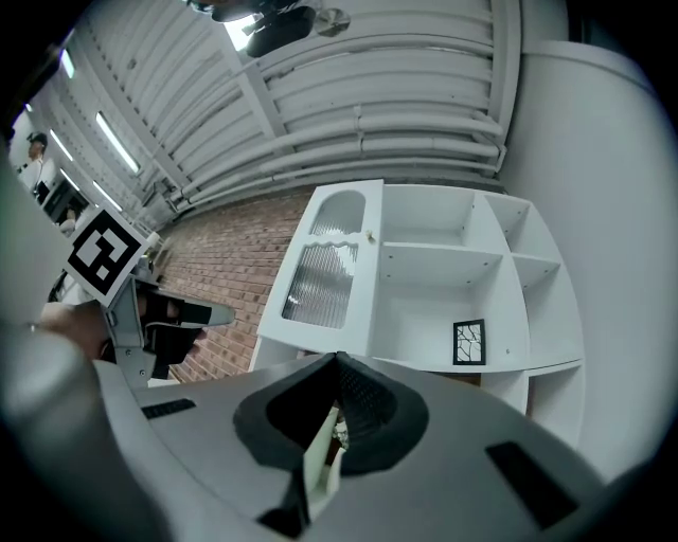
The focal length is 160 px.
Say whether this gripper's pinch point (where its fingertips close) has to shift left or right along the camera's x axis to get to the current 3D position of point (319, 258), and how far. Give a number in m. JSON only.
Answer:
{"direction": "left", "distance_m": 0.055}

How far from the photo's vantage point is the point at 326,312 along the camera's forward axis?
38.9 centimetres

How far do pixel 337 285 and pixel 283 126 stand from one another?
5.144 feet

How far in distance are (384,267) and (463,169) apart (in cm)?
126.8

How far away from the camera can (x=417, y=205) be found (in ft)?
2.060

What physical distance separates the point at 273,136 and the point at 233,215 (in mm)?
824

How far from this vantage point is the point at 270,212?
1.213 meters

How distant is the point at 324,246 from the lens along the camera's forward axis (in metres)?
0.495

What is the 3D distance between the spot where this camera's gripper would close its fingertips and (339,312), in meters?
0.277

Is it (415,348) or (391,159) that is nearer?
(415,348)

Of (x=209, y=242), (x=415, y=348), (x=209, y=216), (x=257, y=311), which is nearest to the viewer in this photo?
(x=415, y=348)

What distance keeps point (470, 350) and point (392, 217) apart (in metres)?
0.629

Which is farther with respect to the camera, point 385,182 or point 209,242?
point 209,242

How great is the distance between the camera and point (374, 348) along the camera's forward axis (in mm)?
531

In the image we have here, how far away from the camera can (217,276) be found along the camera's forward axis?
98.4 cm

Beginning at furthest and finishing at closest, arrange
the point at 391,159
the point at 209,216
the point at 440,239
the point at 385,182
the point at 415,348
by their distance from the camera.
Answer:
the point at 209,216 → the point at 385,182 → the point at 391,159 → the point at 440,239 → the point at 415,348

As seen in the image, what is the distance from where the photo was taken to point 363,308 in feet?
1.197

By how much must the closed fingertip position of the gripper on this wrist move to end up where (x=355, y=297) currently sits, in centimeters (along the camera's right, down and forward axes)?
(4.4, 1.2, 27.5)

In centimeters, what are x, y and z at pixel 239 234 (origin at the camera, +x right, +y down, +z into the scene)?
(-81.3, -30.1, 116.2)

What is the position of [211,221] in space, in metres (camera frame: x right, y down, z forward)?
(-1.415, -0.547, 1.443)

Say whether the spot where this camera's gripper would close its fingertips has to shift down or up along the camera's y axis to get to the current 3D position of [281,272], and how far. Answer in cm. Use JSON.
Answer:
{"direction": "up", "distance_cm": 4.9}

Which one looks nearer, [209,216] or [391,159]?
[391,159]

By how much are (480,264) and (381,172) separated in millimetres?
1057

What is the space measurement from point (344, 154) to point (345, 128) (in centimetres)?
18.5

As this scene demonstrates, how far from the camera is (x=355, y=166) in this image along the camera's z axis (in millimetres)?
1086

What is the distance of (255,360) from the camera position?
0.369 meters

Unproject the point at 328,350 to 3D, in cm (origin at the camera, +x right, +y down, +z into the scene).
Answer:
(-2.4, 17.8, 33.4)
